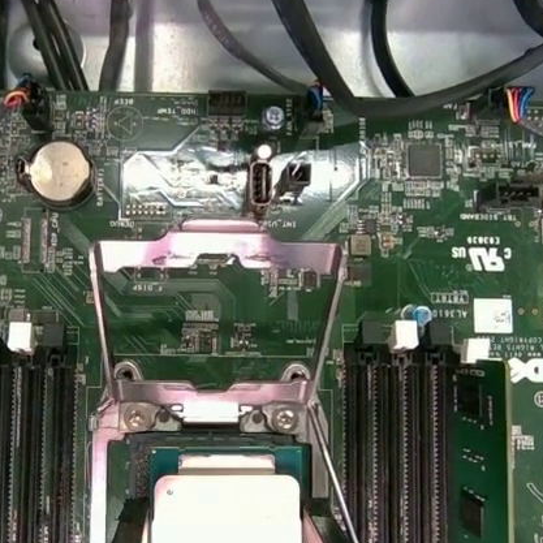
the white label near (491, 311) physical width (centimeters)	1.3
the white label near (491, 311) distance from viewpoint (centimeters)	17.3
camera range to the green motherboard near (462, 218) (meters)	0.175
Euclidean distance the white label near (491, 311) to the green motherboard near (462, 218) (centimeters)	3.3
